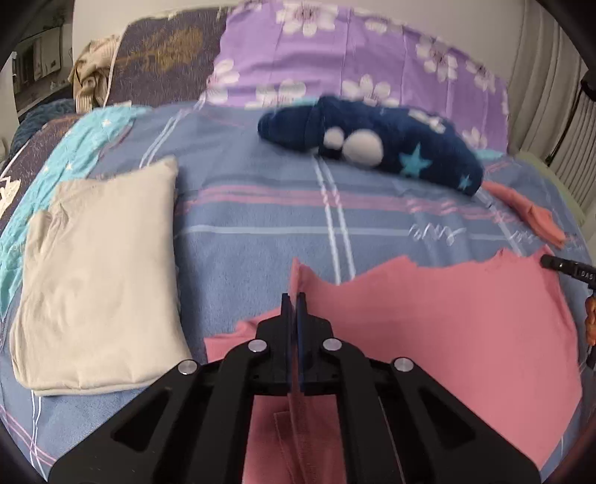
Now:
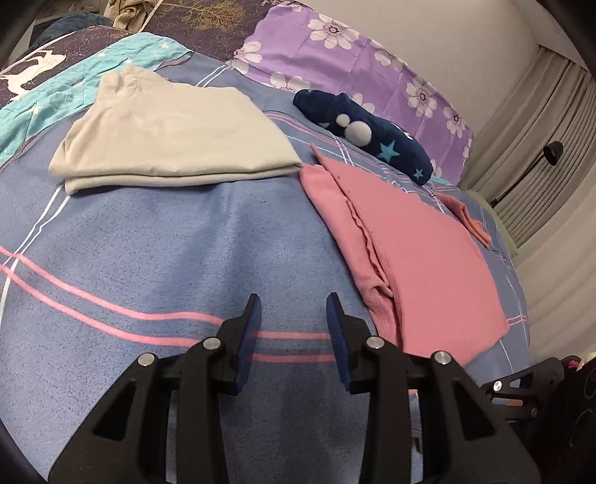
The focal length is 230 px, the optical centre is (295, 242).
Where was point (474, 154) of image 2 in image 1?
[514, 104]
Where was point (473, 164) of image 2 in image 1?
[516, 116]
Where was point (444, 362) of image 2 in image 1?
on the gripper
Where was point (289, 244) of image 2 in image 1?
out of view
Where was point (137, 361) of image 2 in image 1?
on the gripper
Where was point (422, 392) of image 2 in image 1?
on the gripper
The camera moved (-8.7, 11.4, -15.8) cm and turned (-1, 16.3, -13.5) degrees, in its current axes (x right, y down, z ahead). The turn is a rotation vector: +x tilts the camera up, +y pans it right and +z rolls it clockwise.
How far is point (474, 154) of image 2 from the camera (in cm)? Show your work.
In image 1: (514, 104)
Lens distortion: too large to triangulate
Depth by eye ≈ 129.9 cm
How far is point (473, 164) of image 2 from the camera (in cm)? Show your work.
In image 1: (516, 116)
Lens distortion: too large to triangulate
Depth by eye ≈ 131.6 cm
